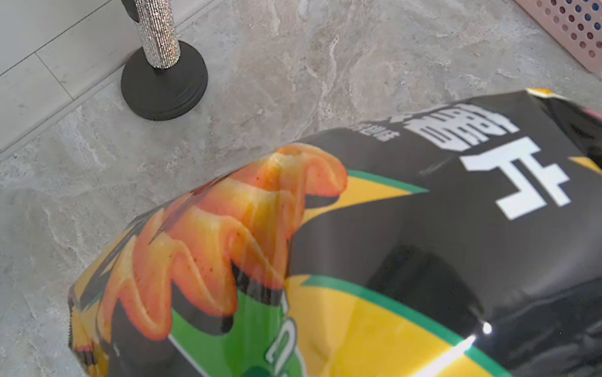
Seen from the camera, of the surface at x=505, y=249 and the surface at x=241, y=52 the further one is the surface at x=241, y=52.
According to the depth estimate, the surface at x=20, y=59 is 19.4 inches from the camera.
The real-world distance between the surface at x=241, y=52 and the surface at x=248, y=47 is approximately 0.4 inches.
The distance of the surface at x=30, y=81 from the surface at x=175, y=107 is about 7.5 inches.
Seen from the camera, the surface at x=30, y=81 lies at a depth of 20.4 inches.
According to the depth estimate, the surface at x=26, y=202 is 18.9 inches from the camera.
